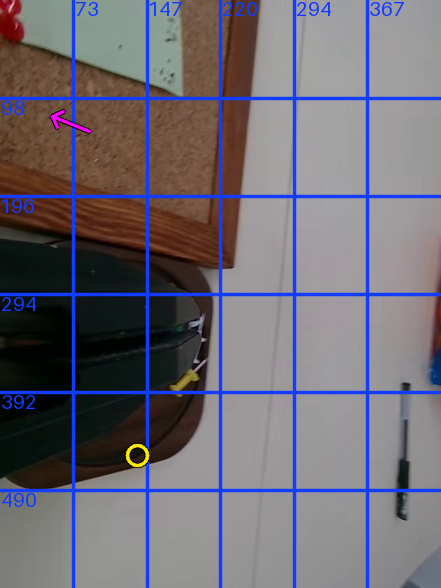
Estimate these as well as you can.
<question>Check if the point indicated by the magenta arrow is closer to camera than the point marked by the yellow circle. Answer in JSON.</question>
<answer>{"answer": true}</answer>
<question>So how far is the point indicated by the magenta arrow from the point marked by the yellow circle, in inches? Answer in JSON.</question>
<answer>{"answer_in": 5.4}</answer>
